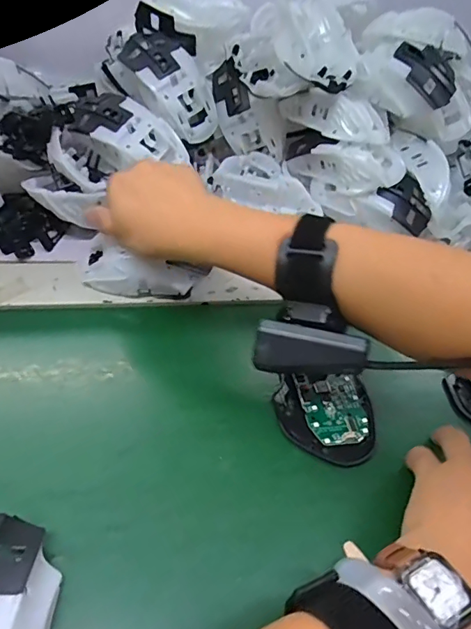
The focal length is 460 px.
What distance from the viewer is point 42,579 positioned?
230 millimetres

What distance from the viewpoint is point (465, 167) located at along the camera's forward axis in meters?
0.479

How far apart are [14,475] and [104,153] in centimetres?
28.3

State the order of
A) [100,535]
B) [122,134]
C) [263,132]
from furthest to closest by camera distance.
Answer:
[263,132] > [122,134] > [100,535]

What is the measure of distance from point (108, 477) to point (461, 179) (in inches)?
17.63

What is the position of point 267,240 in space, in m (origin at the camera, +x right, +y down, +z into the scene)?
(0.019, -0.045, 0.280)

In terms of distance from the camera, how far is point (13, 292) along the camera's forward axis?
1.219 ft

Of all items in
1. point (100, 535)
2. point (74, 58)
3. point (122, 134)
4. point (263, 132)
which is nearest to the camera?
point (100, 535)

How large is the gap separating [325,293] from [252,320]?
0.120 metres

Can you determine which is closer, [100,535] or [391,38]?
[100,535]

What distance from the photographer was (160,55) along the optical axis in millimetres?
425

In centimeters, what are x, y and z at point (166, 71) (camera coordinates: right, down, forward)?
(-6.4, -22.3, 42.4)

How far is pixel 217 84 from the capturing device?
0.471 m

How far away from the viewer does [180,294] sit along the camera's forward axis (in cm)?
38.5

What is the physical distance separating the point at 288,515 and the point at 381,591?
108 millimetres

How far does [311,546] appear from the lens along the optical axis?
0.897ft

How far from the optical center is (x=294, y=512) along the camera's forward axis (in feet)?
0.934

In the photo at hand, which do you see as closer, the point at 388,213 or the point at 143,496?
the point at 143,496

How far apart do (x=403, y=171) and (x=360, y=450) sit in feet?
0.852

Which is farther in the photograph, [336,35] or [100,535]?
[336,35]

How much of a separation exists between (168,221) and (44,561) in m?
0.208

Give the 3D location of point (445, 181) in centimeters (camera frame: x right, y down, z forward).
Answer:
(19.3, -12.2, 42.4)

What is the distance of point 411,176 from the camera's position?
0.431 meters
